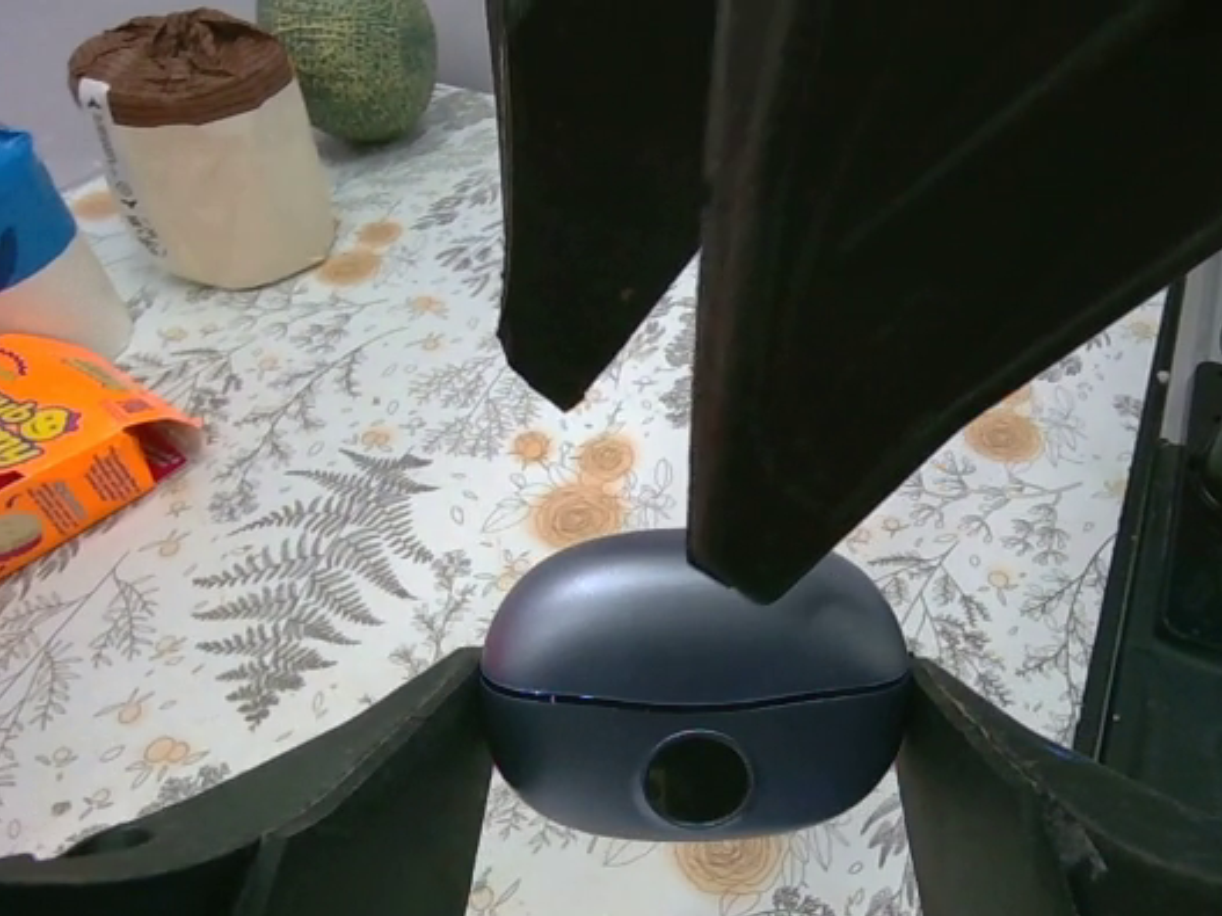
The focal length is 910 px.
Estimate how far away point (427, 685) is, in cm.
12.5
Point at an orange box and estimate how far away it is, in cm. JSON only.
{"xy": [77, 439], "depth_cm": 40.5}
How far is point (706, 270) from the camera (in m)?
0.082
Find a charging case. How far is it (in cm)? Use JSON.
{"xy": [659, 706], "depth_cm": 12.2}
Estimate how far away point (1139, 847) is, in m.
0.072
